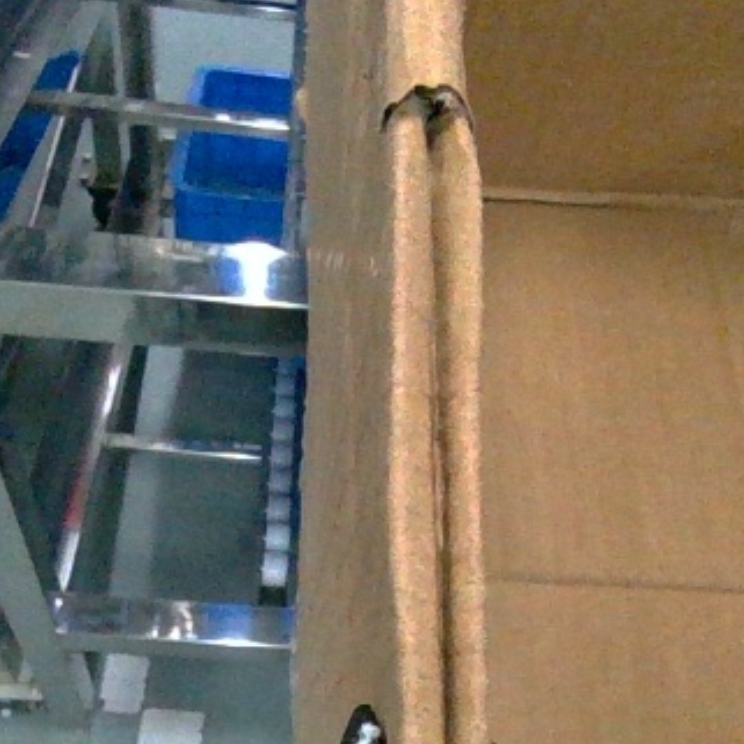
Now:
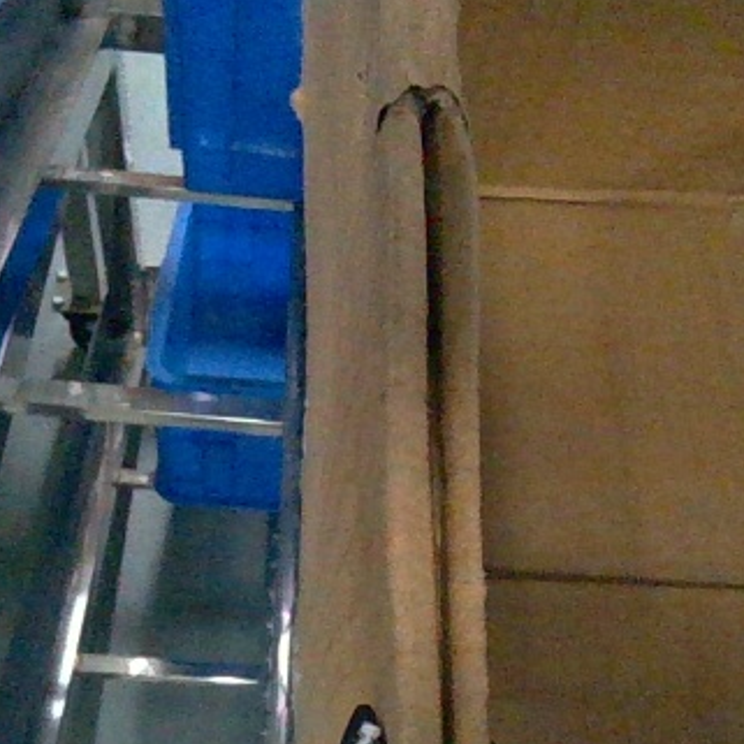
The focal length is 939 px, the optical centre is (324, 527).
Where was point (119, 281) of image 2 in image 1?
[139, 154]
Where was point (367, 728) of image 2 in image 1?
on the gripper
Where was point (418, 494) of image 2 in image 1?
moved
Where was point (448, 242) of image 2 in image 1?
on the gripper
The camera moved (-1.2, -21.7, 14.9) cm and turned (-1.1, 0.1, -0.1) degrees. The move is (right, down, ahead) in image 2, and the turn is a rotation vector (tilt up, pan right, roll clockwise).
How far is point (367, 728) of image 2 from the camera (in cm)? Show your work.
Match in image 1: it moves with the camera, so can't triangulate
Depth by eye ≈ 8.6 cm
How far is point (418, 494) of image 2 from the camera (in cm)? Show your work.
Match in image 1: it moved, so can't triangulate
Depth by eye ≈ 7.9 cm
